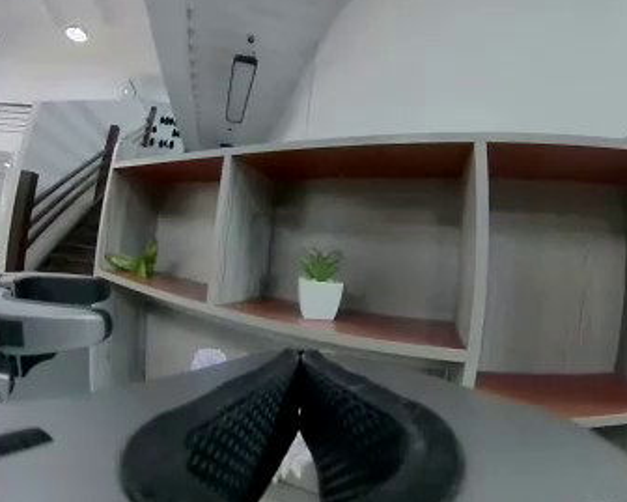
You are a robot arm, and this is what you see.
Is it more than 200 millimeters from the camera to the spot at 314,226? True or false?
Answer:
true
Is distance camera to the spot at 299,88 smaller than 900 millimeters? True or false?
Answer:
false
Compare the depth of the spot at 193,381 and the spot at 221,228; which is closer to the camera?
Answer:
the spot at 193,381
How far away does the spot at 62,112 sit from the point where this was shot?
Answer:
~2667 millimeters
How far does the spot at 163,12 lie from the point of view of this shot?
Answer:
~1554 millimeters
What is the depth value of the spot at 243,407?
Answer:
~76 millimeters
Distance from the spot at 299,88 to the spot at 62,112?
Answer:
~3213 millimeters
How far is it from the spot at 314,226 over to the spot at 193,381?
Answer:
~384 millimeters
